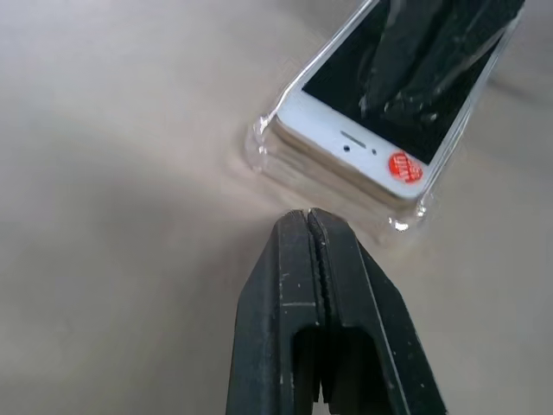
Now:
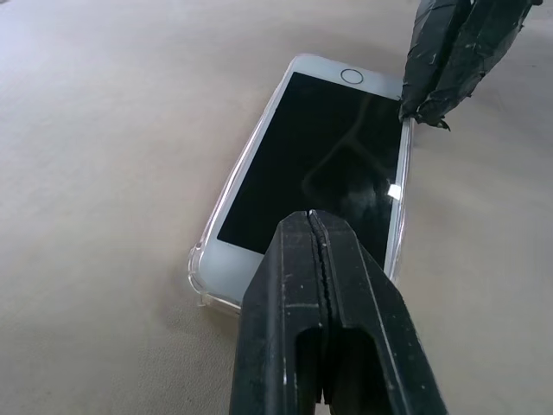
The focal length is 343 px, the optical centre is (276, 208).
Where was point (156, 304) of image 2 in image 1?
[218, 157]
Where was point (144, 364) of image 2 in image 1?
[202, 199]
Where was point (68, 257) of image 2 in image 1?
[148, 103]
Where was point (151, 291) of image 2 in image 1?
[216, 146]
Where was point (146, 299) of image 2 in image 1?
[210, 151]
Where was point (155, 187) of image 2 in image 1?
[231, 63]
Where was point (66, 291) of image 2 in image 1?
[143, 129]
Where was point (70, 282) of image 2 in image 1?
[148, 123]
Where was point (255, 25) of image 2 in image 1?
out of view
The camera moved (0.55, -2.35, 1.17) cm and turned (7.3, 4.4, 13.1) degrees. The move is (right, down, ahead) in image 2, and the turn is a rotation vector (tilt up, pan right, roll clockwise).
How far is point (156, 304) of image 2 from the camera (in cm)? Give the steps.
In image 1: (218, 157)
Lens distortion: small
Without the rotation = (218, 157) rotated by (-7.3, -4.4, -13.1) degrees = (186, 218)
Shift in y = 218 - 304 = -86 px
Pixels from centre = 218 - 208 = 10 px
Depth = (focal length * move down - pixels from centre * move ahead) / shift = (343 * (-2.35) - 10 * 1.17) / (-86) = (-806.05 - 11.7) / (-86) = -817.75 / (-86) = 9.5 cm
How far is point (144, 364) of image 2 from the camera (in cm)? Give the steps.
In image 1: (202, 199)
Lens distortion: small
Without the rotation = (202, 199) rotated by (-7.3, -4.4, -13.1) degrees = (178, 263)
Shift in y = 263 - 364 = -101 px
Pixels from centre = 263 - 208 = 55 px
Depth = (focal length * move down - pixels from centre * move ahead) / shift = (343 * (-2.35) - 55 * 1.17) / (-101) = (-806.05 - 64.35) / (-101) = -870.4 / (-101) = 8.6 cm
